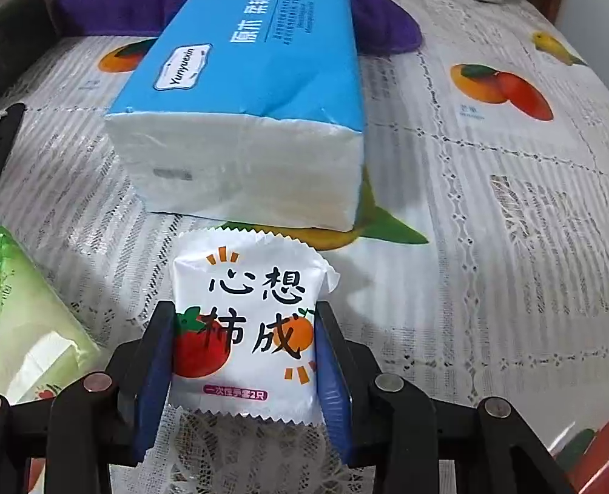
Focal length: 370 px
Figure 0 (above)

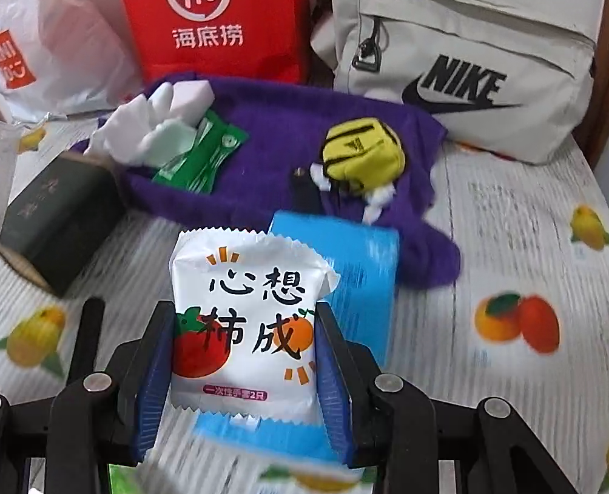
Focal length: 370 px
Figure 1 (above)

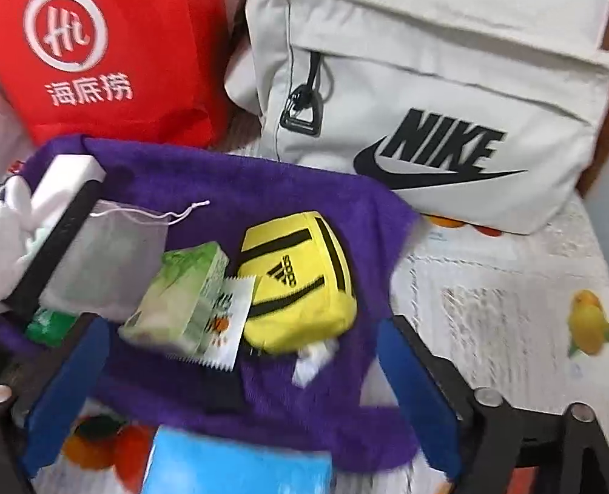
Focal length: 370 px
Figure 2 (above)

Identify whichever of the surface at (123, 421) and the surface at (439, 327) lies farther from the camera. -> The surface at (439, 327) is further away.
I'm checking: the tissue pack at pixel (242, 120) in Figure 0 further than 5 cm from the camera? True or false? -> true
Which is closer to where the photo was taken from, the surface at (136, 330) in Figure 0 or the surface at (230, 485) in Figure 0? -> The surface at (230, 485) in Figure 0 is closer.
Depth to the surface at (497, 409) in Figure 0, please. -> 7.3 cm from the camera.
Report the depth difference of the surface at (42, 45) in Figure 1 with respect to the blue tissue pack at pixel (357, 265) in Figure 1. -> 10.5 cm.
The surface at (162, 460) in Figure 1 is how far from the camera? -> Close to 19.5 cm.
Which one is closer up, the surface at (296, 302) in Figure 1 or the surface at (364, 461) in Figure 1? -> The surface at (364, 461) in Figure 1, I think.
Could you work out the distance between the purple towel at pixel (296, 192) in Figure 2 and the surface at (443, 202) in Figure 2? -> About 12.2 cm apart.
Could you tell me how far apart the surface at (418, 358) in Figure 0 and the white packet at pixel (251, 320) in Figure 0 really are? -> Close to 6.1 cm.
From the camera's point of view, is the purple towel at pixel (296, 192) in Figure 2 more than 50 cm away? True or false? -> false
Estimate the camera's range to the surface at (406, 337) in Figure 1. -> Maybe 25.6 cm.
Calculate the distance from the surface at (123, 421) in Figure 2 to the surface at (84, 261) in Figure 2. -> That's roughly 12.2 cm.
